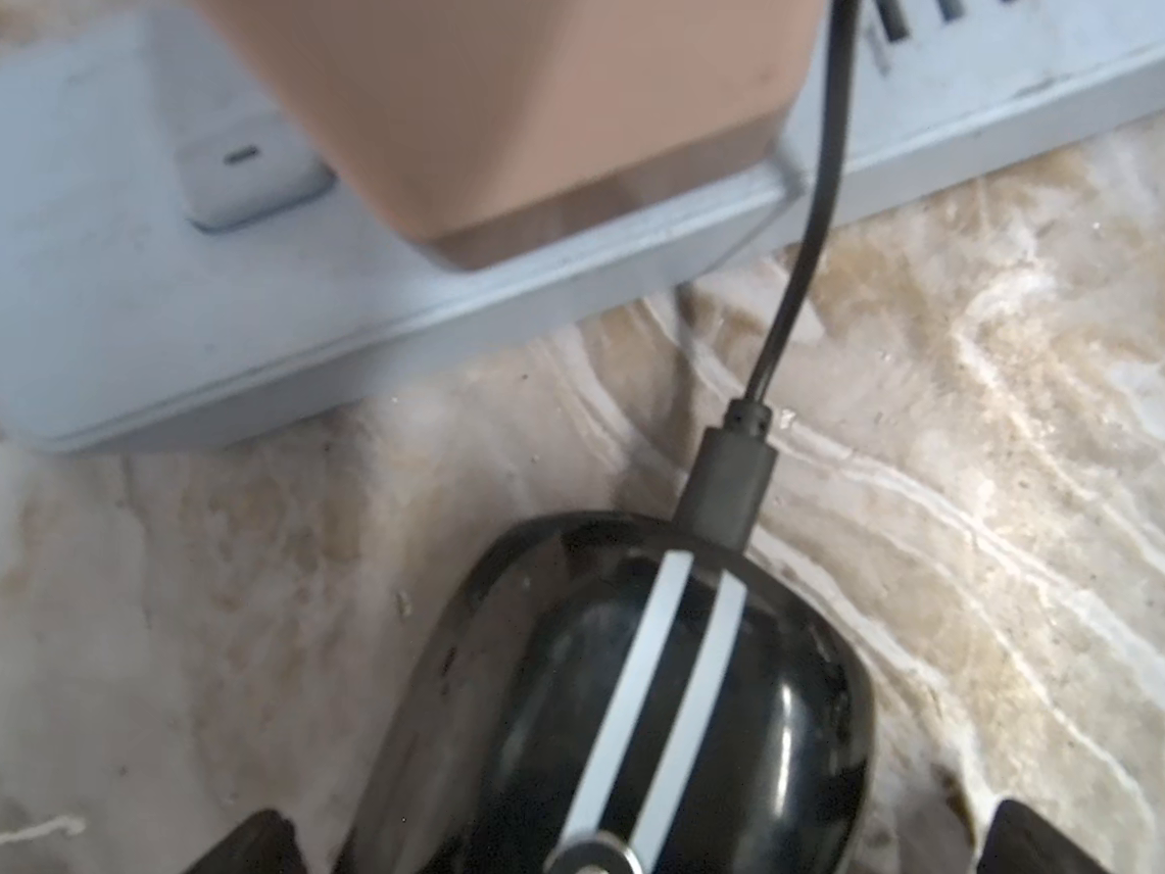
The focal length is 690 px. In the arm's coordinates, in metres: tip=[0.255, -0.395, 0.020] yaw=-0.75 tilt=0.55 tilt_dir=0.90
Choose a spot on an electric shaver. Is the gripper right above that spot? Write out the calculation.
Electric shaver: at (681, 686)
Spot straight below the gripper: (640, 840)
Gap right in the image ≈ 0.006 m
Gap up in the image ≈ 0.026 m
Image right, in the arm's axes = (cos(yaw), sin(yaw)) = (cos(-0.75), sin(-0.75)) = (0.732, -0.682)
Image up, in the arm's axes = (-sin(yaw), cos(yaw)) = (0.682, 0.732)
Move = gap right * image right + gap up * image up = 0.006 * (0.732, -0.682) + 0.026 * (0.682, 0.732) = (0.022, 0.015) m
New position = tip + move = (0.255, -0.395) + (0.022, 0.015) = (0.277, -0.380) m
Length of the move = sqrt(0.022^2 + 0.015^2) = 0.027 m
Lined up (within 0.02 m)? 0.027 >= 0.02, so no
